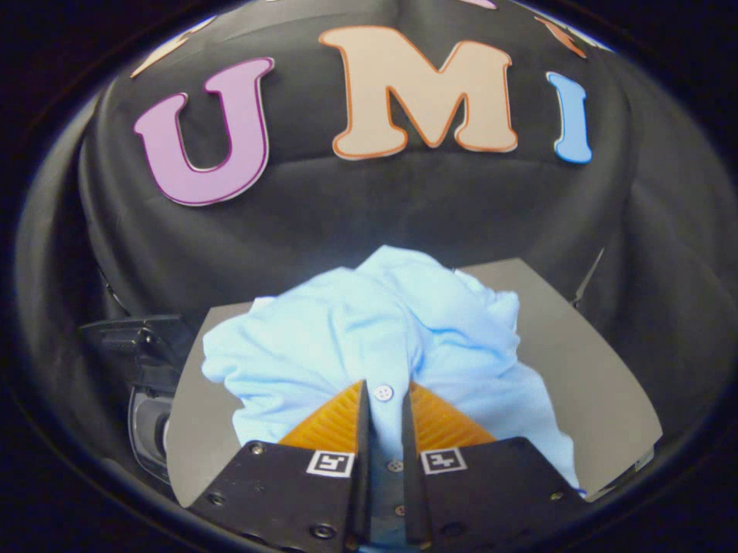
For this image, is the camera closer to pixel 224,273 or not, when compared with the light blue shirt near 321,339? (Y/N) N
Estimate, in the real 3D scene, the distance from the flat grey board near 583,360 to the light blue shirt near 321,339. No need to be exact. roughly 8 inches
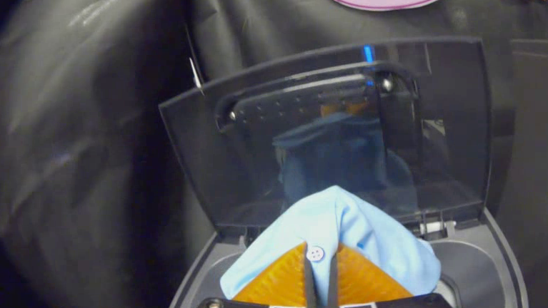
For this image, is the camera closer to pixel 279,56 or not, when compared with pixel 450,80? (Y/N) N
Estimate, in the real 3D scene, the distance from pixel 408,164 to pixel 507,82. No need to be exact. roughly 15 inches
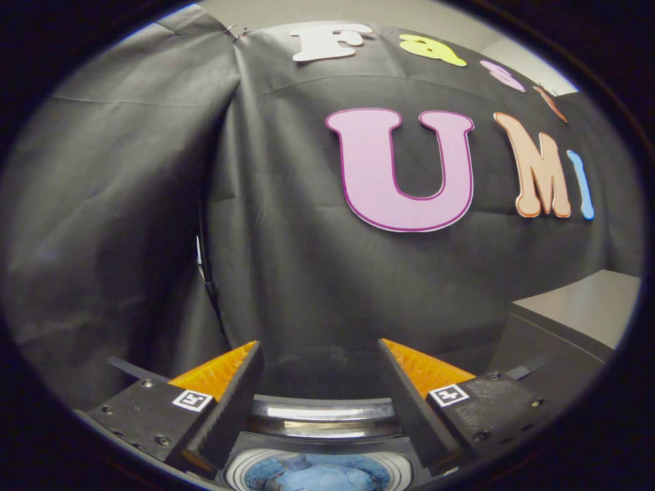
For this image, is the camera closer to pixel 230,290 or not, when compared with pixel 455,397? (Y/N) N
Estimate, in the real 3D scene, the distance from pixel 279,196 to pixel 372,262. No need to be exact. roughly 9 inches
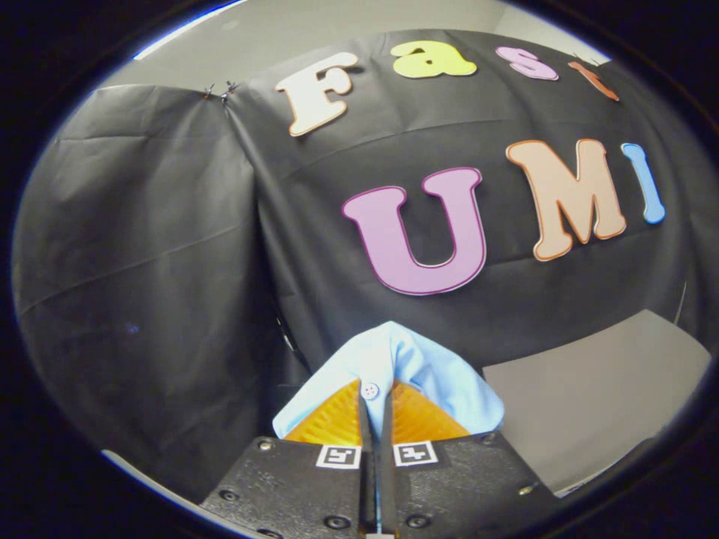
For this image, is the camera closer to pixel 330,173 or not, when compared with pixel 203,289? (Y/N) N
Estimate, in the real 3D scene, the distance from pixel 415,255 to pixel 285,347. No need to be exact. roughly 18 inches
